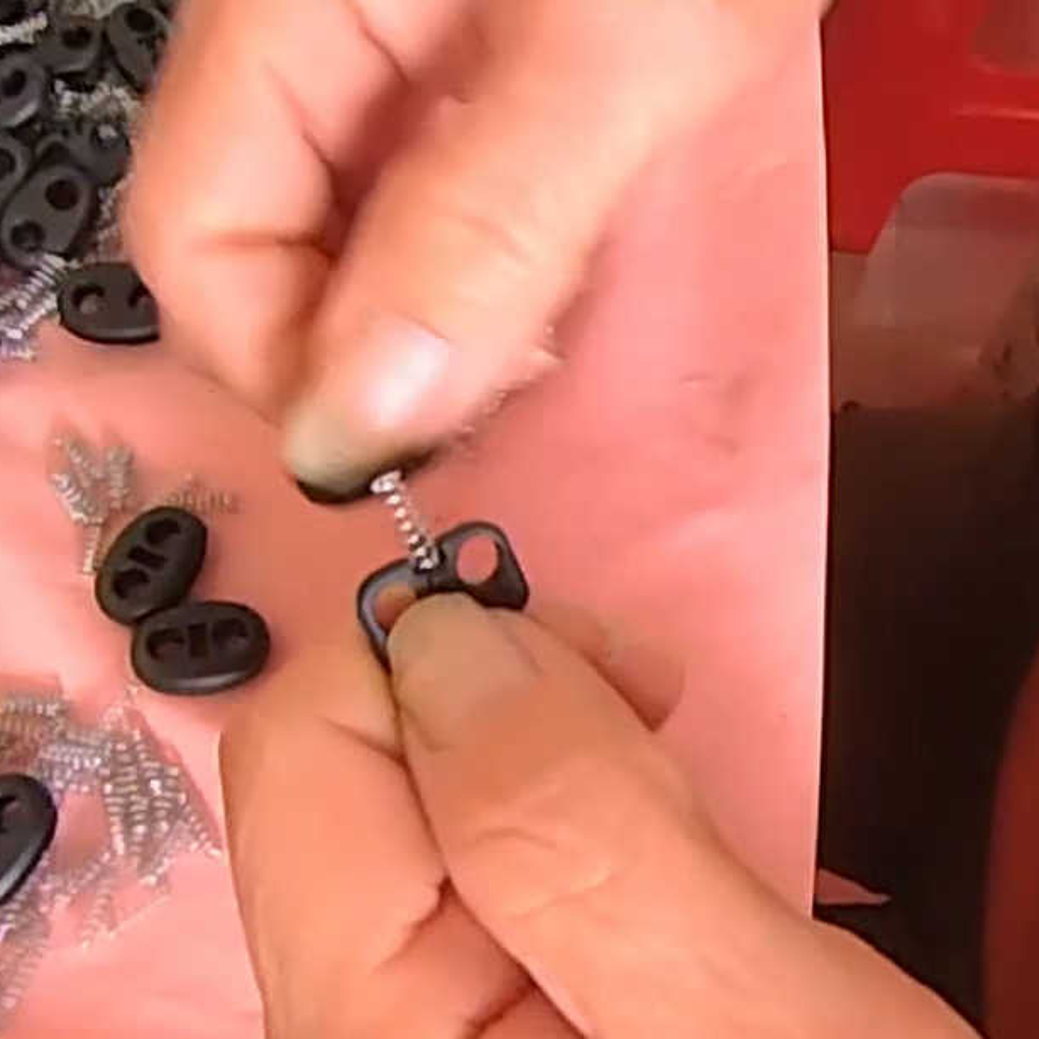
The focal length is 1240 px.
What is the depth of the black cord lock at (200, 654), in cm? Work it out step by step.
Edge pixels: (130, 649), (271, 649)
Actual size ≈ 2.3 cm
Size in pixels = 271 - 130 = 141 px
Distance = focal length · actual size / size in pixels = 1240 · 2.3 / 141 = 20.2 cm
